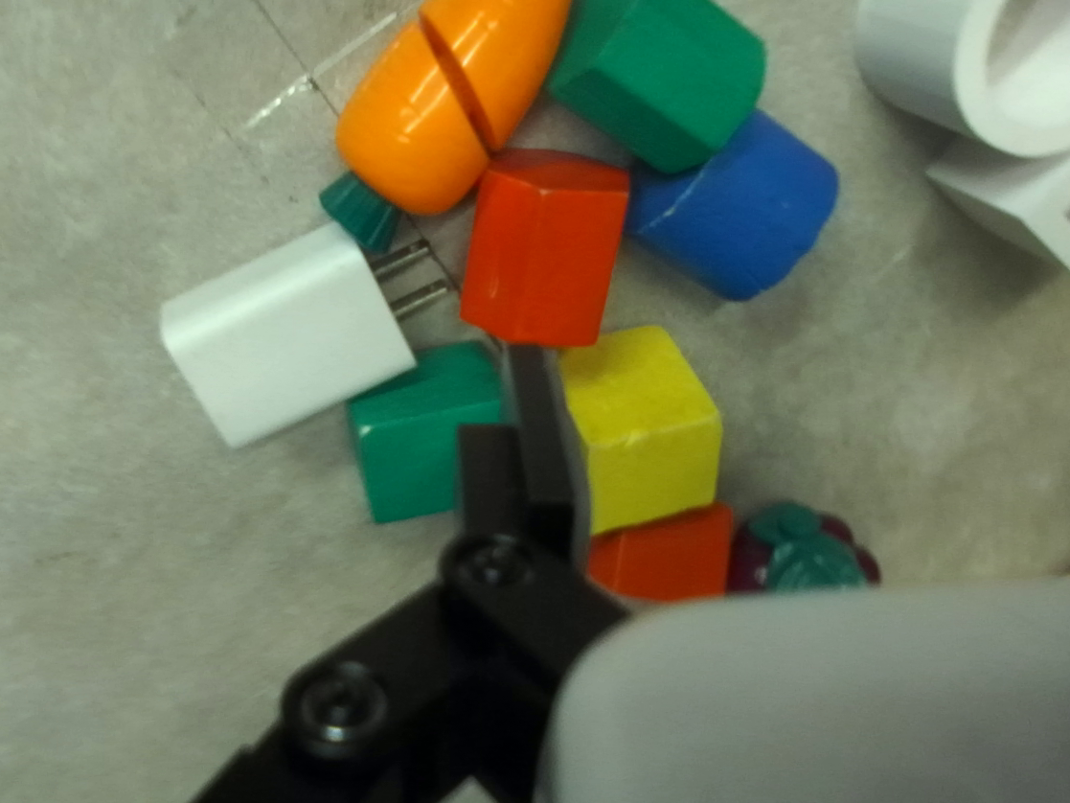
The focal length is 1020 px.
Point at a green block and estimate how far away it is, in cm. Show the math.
Location: (424, 437)
Edges: (416, 363), (450, 510)
Apparent span = √((450 - 416)² + (510 - 363)²) = 151 px
Actual span ≈ 4.0 cm
Distance from the camera = focal length × actual span / apparent span = 1020 × 4.0 / 151 = 27.0 cm
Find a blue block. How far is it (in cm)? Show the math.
Location: (740, 209)
Edges: (681, 269), (785, 130)
Apparent span = √((785 - 681)² + (269 - 130)²) = 174 px
Actual span ≈ 4.2 cm
Distance from the camera = focal length × actual span / apparent span = 1020 × 4.2 / 174 = 24.6 cm
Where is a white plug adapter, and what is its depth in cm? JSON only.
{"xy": [285, 336], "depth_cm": 24.9}
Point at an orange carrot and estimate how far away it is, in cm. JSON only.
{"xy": [459, 74], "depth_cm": 22.6}
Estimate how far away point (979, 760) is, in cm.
6.8
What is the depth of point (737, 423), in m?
0.323
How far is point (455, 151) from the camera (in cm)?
22.7
